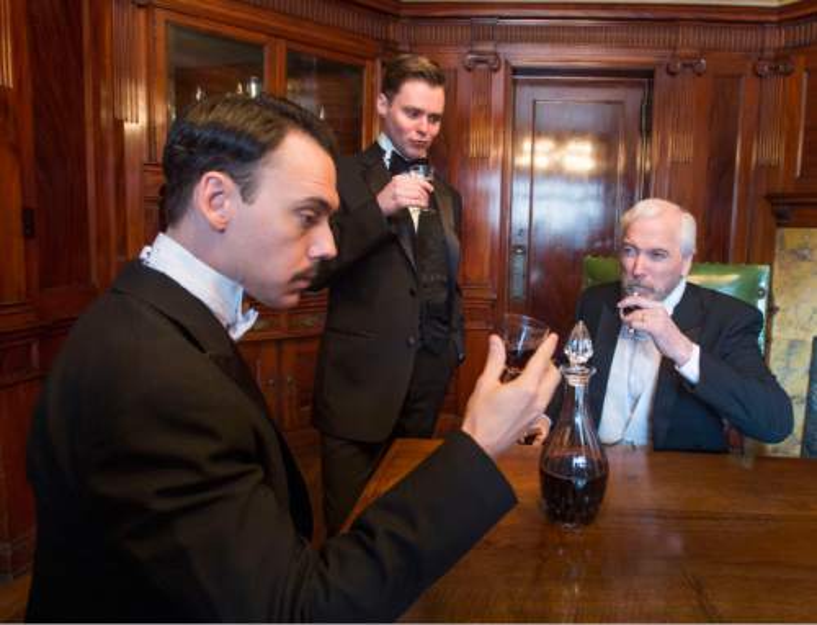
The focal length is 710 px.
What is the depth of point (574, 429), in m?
1.192
